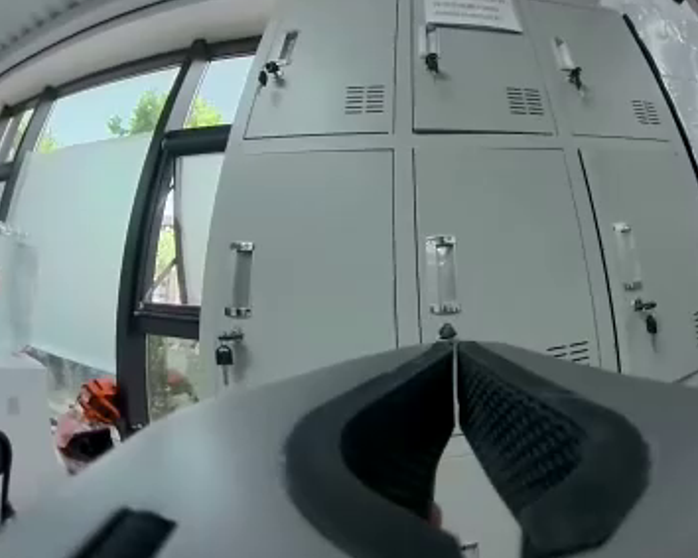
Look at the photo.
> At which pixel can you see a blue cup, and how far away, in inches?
not found
> Please estimate how far the locker door at <499, 239> lies from point <689, 241>. No need to be exact.
roughly 15 in
> Where in the image can you see a small lock?
<444, 332>
> how far away is the slim upright handle at <440, 277> from the camera in this shot
No need to be exact.
roughly 15 in
